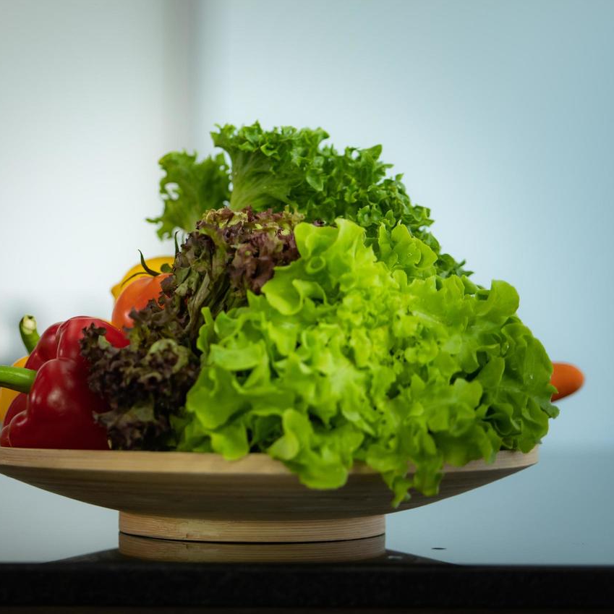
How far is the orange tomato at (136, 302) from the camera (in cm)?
161.0
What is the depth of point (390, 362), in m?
1.357
